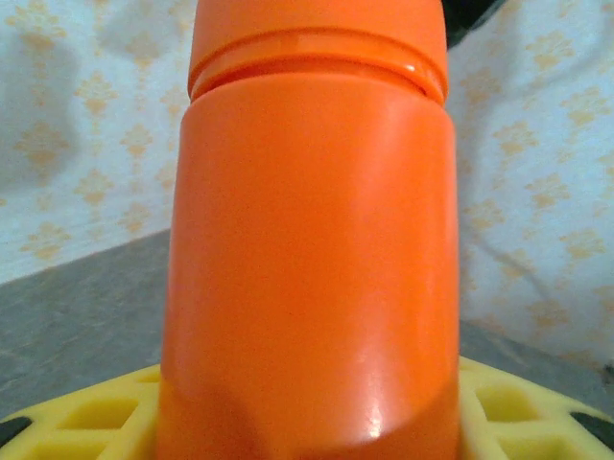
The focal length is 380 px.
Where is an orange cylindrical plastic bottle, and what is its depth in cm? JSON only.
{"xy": [312, 325], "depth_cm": 4.8}
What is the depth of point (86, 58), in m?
0.451
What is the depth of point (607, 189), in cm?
53.1
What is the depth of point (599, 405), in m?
0.463
